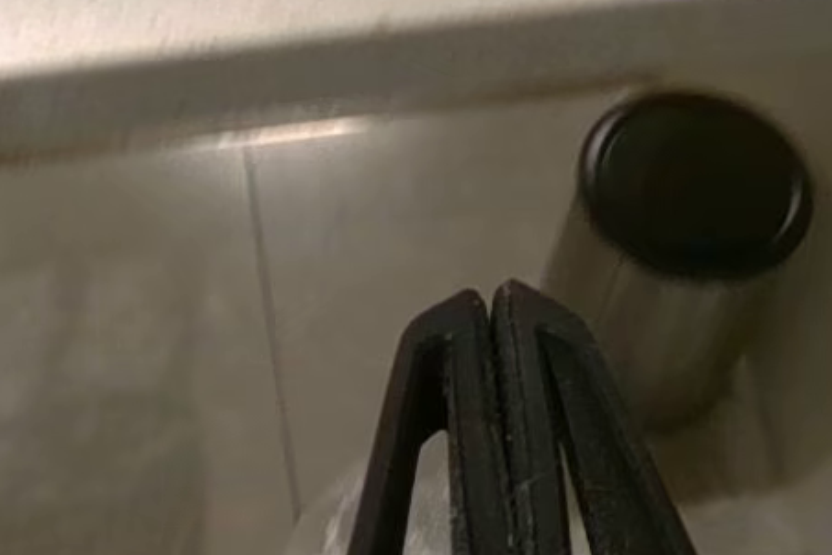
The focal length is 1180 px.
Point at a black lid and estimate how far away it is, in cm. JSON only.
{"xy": [698, 201], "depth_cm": 101.0}
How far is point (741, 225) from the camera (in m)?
1.002
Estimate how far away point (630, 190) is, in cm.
101.6
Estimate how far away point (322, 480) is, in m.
1.215
